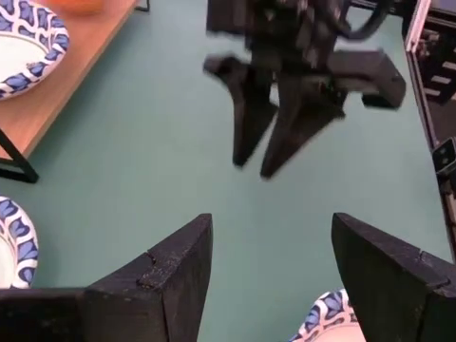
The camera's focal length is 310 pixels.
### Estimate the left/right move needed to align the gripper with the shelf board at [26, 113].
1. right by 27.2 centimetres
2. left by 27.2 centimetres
2

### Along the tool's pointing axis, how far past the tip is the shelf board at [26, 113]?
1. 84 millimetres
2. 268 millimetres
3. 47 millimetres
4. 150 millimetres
2

